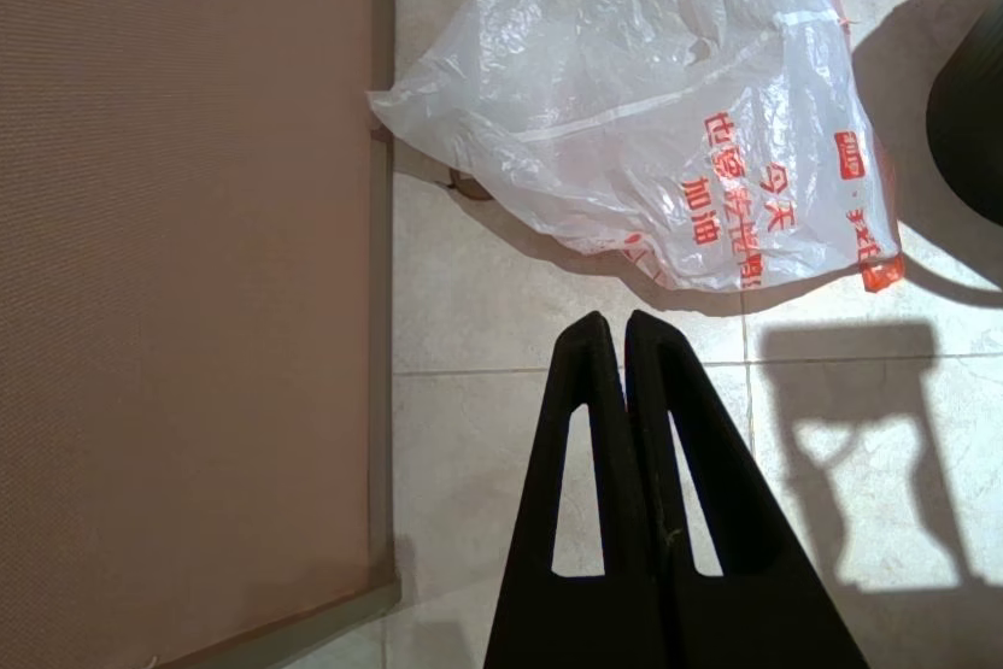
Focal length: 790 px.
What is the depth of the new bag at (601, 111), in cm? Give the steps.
Real size ≈ 38.0 cm
Endpoints: (373, 111), (863, 111)
Size in pixels = 863 - 373 = 490 px
Depth = focal length × real size / size in pixels = 790 × 38.0 / 490 = 61.3 cm
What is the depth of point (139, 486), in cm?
33.7
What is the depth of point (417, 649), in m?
0.64
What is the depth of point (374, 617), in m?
0.62
